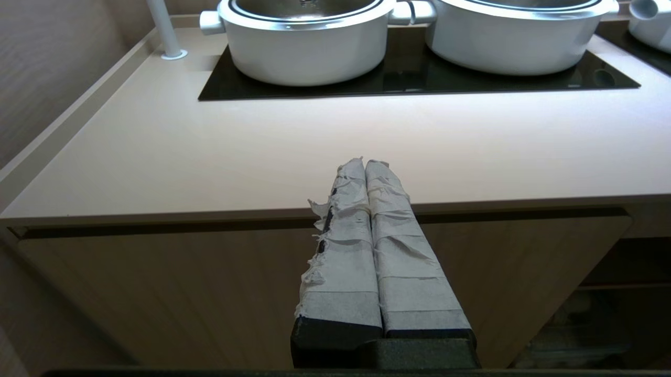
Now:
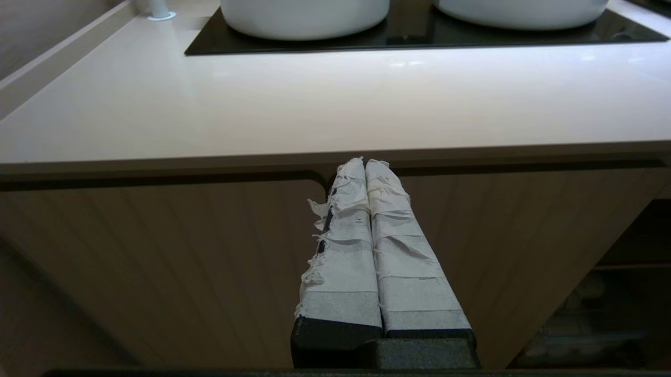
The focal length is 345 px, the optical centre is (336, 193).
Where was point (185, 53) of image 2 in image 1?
[199, 98]
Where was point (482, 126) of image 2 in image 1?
[466, 180]
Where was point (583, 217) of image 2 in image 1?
[557, 255]
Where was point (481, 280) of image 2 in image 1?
[469, 307]
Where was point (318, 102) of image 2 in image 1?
[321, 153]
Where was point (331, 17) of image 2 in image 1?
[332, 66]
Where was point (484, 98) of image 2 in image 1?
[469, 149]
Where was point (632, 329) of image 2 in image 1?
[615, 343]
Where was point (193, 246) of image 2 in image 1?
[209, 281]
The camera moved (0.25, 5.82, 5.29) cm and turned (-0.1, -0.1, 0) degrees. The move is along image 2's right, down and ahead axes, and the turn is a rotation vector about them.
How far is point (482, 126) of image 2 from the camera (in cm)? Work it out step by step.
Same point in image 1: (466, 180)
Lens distortion: small
Without the rotation = (466, 180) rotated by (0.1, 0.1, 0) degrees = (467, 179)
Disparity in y = 179 - 126 = 53 px
Pixels from centre = 179 - 193 = -14 px
Depth = (focal length * move down - pixels from centre * move ahead) / disparity = (345 * 5.82 - (-14) * 5.29) / 53 = (2007.9 - (-74.06)) / 53 = 2081.96 / 53 = 39.3 cm
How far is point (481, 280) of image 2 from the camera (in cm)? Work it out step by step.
Same point in image 1: (469, 307)
Lens distortion: small
Without the rotation = (469, 307) rotated by (0.1, 0.1, 0) degrees = (470, 306)
Disparity in y = 306 - 280 = 26 px
Pixels from centre = 306 - 193 = 113 px
Depth = (focal length * move down - pixels from centre * move ahead) / disparity = (345 * 5.82 - 113 * 5.29) / 26 = (2007.9 - 597.77) / 26 = 1410.13 / 26 = 54.2 cm
